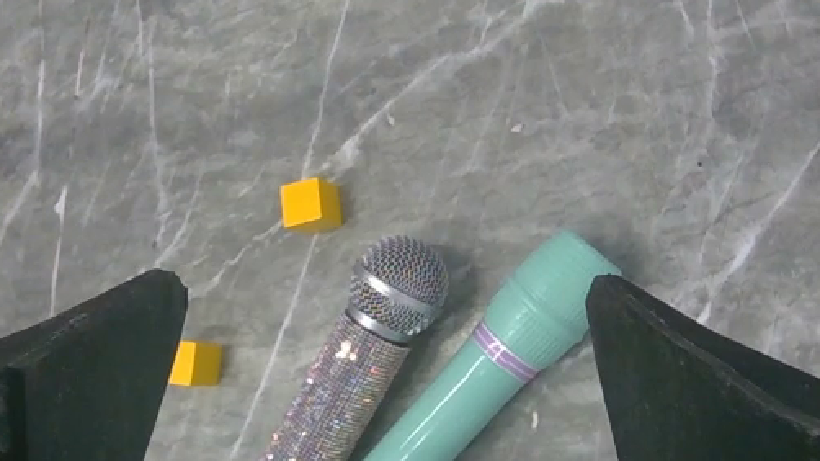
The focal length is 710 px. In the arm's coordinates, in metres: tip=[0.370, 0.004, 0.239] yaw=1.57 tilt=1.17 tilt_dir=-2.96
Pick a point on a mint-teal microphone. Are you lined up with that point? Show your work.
Mint-teal microphone: at (531, 326)
Where the gripper would land, going straight down: (564, 340)
Gap right in the picture ~ -0.013 m
Gap up in the picture ~ 0.007 m
Picture right, in the arm's axes = (cos(yaw), sin(yaw)) = (cos(1.57), sin(1.57)) = (0.001, 1.000)
Picture up, in the arm's axes = (-sin(yaw), cos(yaw)) = (-1.000, 0.001)
Move = gap right * picture right + gap up * picture up = -0.013 * (0.001, 1.000) + 0.007 * (-1.000, 0.001) = (-0.007, -0.013) m
Goal = tip + move = (0.370, 0.004) + (-0.007, -0.013) = (0.363, -0.009) m
Length of the move = sqrt((-0.007)**2 + (-0.013)**2) = 0.015 m
Lined up (within 0.02 m)? 0.015 < 0.02, so yes
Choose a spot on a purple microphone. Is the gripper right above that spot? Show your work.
Purple microphone: at (397, 290)
Where the gripper would land, going straight down: (564, 340)
Gap right in the picture ~ -0.076 m
Gap up in the picture ~ 0.026 m
Picture right, in the arm's axes = (cos(yaw), sin(yaw)) = (cos(1.57), sin(1.57)) = (0.001, 1.000)
Picture up, in the arm's axes = (-sin(yaw), cos(yaw)) = (-1.000, 0.001)
Move = gap right * picture right + gap up * picture up = -0.076 * (0.001, 1.000) + 0.026 * (-1.000, 0.001) = (-0.026, -0.076) m
Goal = tip + move = (0.370, 0.004) + (-0.026, -0.076) = (0.344, -0.072) m
Length of the move = sqrt((-0.026)**2 + (-0.076)**2) = 0.080 m
Lined up (within 0.02 m)? 0.080 >= 0.02, so no
